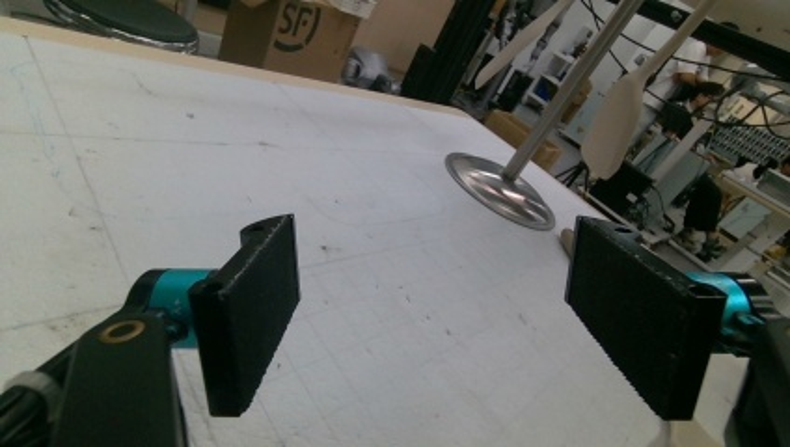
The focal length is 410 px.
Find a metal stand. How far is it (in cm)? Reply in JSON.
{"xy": [492, 183], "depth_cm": 45.3}
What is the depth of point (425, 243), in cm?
30.7
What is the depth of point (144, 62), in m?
0.336
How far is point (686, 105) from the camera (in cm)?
323.8
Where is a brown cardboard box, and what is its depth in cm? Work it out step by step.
Position in the image: (289, 36)
Edge pixels: (225, 21), (349, 46)
Apparent size = sqrt((349 - 225)^2 + (46 - 21)^2) = 126 px
True size: about 56.2 cm
Distance = focal length * true size / apparent size = 410 * 56.2 / 126 = 182.9 cm
